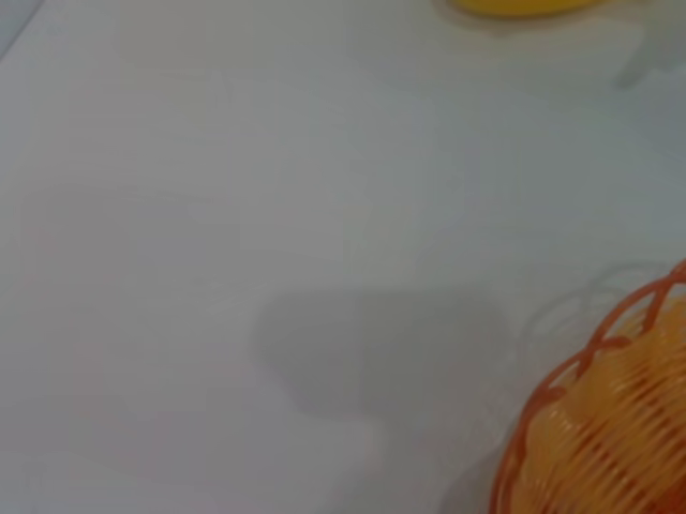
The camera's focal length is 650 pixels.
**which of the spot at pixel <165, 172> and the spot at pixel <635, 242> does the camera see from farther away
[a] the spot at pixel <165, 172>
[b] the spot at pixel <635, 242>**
[a]

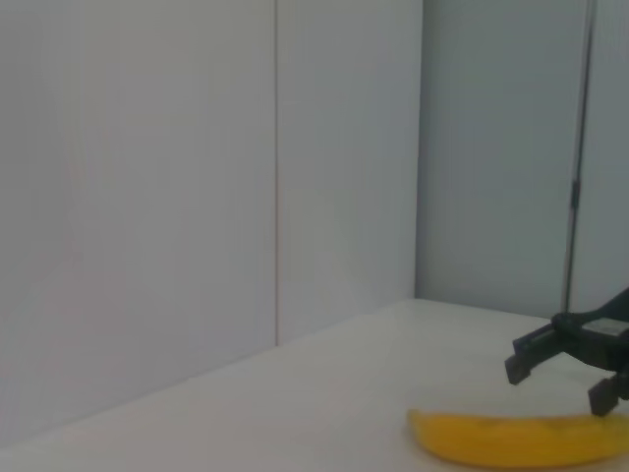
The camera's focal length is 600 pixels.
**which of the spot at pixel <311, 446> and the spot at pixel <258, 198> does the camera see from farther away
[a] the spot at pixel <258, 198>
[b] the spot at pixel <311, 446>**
[a]

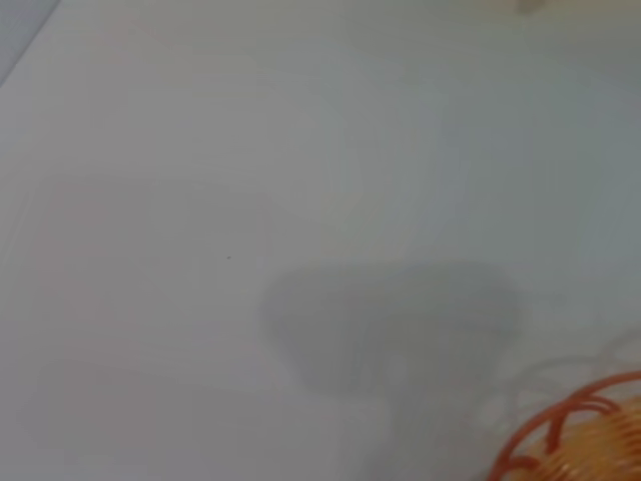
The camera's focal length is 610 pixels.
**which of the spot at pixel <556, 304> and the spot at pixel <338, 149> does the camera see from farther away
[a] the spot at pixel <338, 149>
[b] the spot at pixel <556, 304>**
[a]

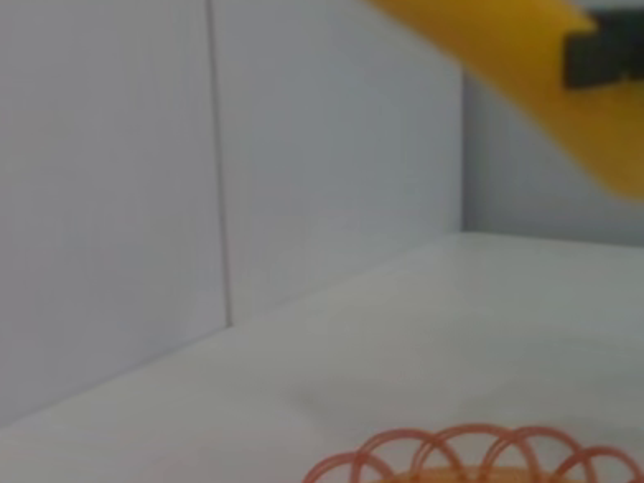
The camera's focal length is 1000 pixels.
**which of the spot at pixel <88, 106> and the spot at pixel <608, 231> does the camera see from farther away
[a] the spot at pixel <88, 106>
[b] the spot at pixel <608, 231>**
[b]

